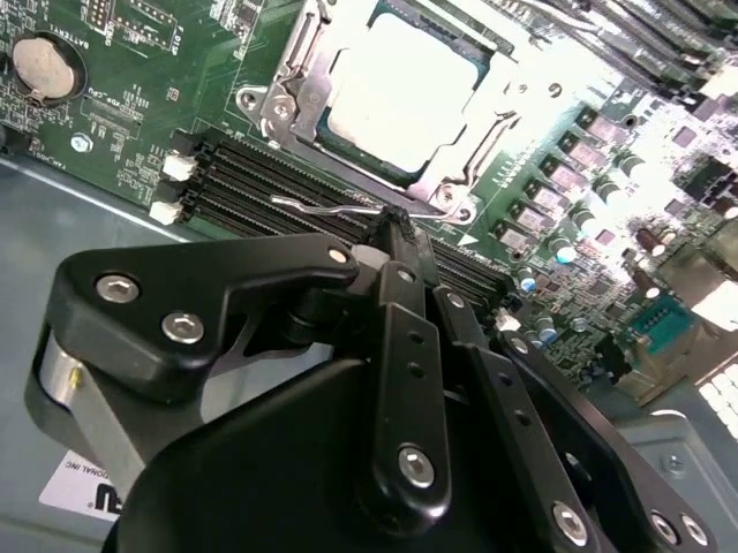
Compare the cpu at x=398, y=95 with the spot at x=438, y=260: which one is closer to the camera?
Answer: the cpu at x=398, y=95
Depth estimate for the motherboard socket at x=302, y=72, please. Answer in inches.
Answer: 6.2 inches
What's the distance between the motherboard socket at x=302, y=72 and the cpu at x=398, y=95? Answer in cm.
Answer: 3.4 centimeters
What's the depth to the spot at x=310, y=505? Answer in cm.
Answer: 6.1 centimeters
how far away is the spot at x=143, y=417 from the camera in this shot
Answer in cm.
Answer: 6.9 centimeters
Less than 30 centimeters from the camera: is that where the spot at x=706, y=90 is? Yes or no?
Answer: yes
